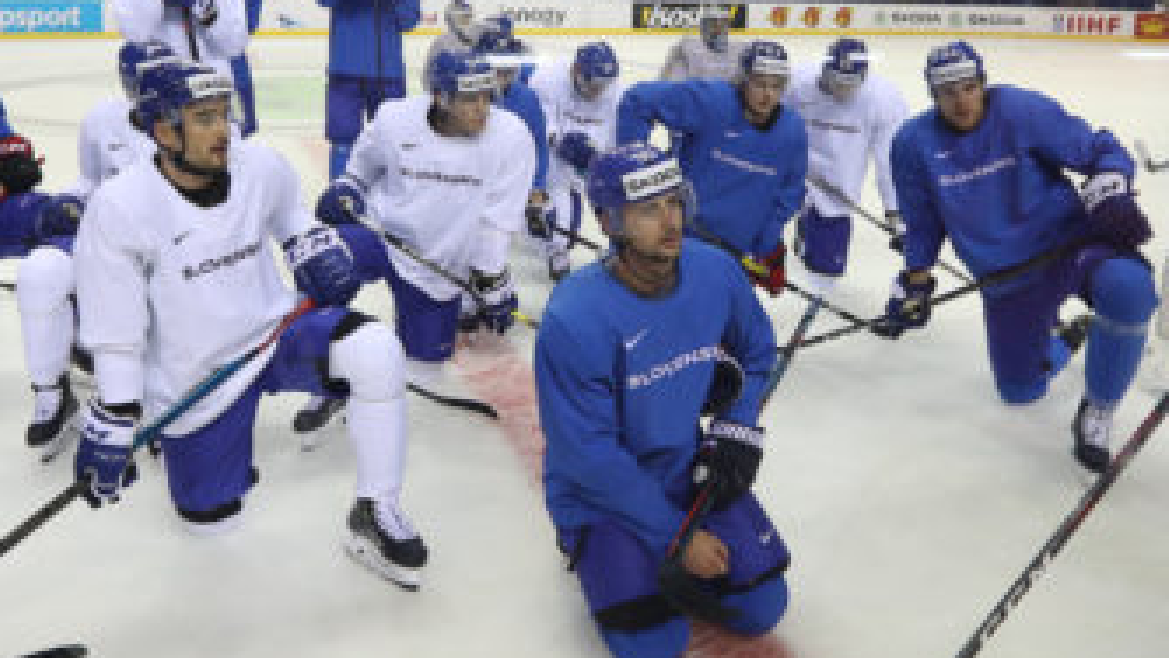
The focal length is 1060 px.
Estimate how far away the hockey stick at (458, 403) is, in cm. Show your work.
Edges: (406, 387), (500, 414)
True size: about 38.3 cm
Size in the image = sqrt((500 - 406)^2 + (414 - 387)^2) = 98 px
Distance = focal length * true size / size in the image = 1060 * 38.3 / 98 = 414.3 cm
